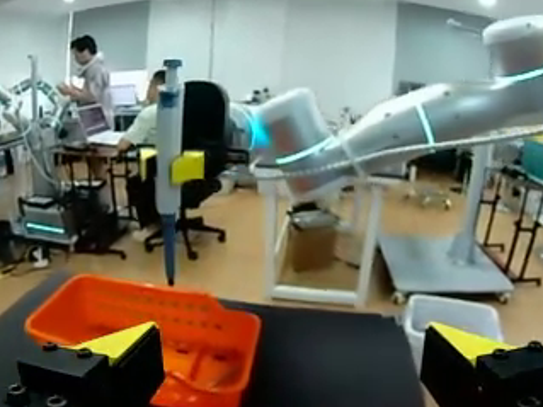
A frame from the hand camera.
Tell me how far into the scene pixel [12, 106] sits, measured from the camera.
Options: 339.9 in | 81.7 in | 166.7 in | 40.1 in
81.7 in
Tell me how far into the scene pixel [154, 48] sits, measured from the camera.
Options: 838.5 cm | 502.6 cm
502.6 cm
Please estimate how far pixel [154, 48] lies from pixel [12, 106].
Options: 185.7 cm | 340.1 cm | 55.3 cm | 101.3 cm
340.1 cm
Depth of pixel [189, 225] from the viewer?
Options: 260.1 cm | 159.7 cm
260.1 cm
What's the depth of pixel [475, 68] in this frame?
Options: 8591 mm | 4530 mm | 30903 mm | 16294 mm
4530 mm
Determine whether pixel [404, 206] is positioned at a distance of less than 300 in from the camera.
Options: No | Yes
Yes
